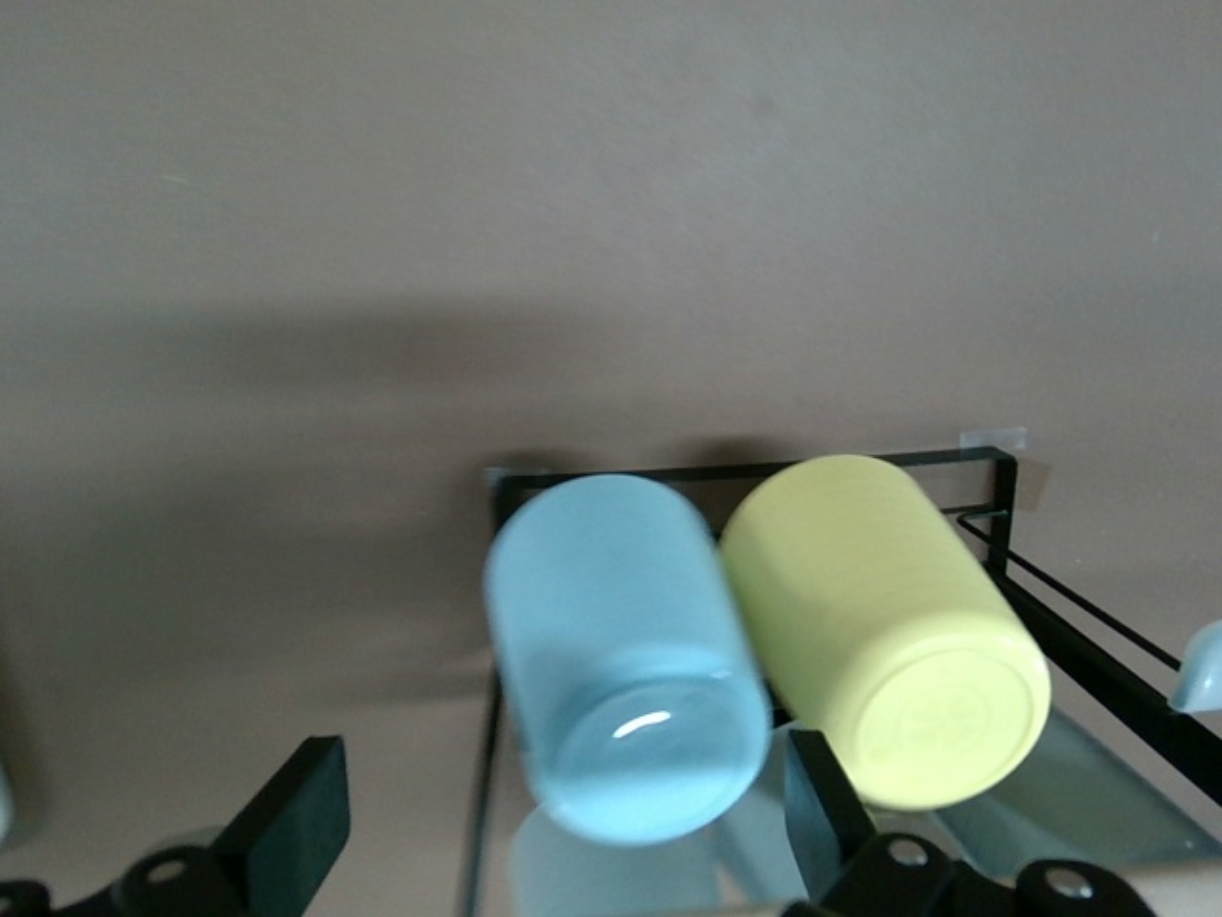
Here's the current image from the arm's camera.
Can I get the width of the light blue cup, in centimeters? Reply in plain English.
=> About 7 centimeters.
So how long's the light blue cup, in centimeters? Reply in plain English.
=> Roughly 10 centimeters.
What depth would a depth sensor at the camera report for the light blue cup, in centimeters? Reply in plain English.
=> 17 centimeters or so.
